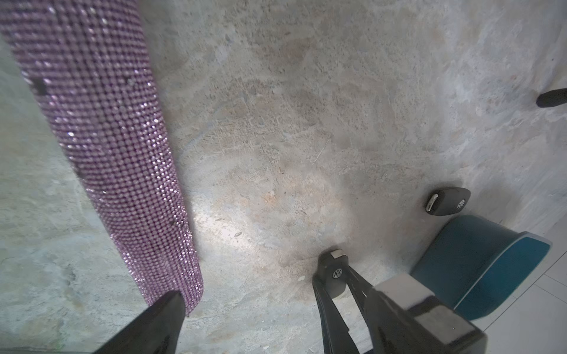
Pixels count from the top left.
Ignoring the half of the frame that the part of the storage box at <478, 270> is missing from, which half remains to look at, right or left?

right

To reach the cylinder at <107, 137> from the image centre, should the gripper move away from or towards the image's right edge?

away from

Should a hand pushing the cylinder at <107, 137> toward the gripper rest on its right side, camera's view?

no

